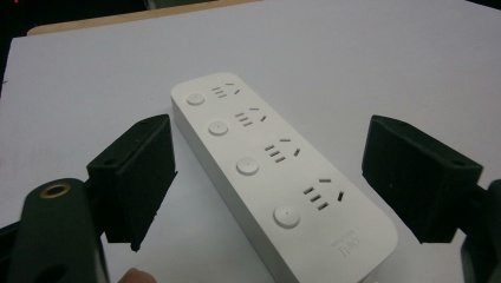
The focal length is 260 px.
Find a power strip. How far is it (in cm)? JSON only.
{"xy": [320, 232], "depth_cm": 14.0}
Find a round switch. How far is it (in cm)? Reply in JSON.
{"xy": [286, 215], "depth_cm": 14.5}
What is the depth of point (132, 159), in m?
0.07
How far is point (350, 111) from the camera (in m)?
0.27
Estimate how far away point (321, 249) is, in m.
0.13
